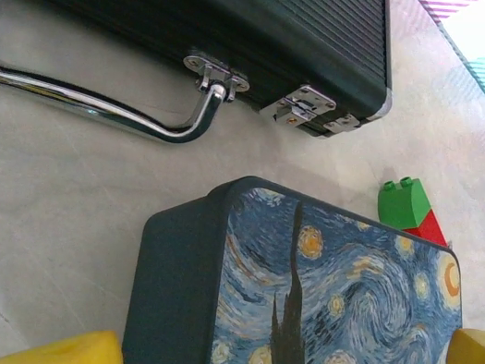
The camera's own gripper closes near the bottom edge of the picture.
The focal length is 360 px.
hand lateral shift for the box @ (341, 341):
2cm to the right
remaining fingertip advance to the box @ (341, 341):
4cm
